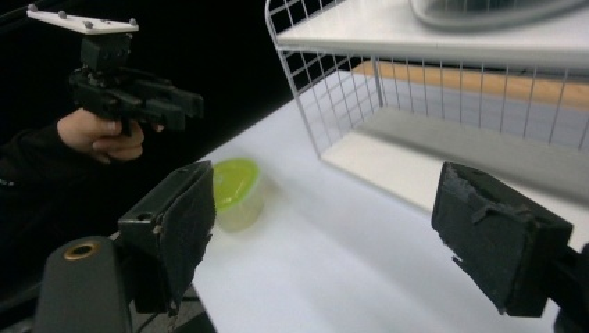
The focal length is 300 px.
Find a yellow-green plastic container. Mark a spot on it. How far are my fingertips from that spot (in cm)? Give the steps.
Where the fingertips would meet: at (317, 183), depth ≈ 11.2 cm
Yellow-green plastic container: at (238, 175), depth ≈ 42.3 cm
Ahead = object depth - fingertip depth = 42.3 - 11.2 = 31.1 cm
Right of the fingertips ≈ -8.7 cm
Down from the fingertips ≈ 0.7 cm
Straight-line distance = √(ahead² + right² + down²) = √(31.1² + (-8.7)² + 0.7²) = 32.3 cm
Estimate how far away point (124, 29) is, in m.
0.333
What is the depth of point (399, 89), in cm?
56.3
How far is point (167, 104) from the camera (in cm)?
31.1
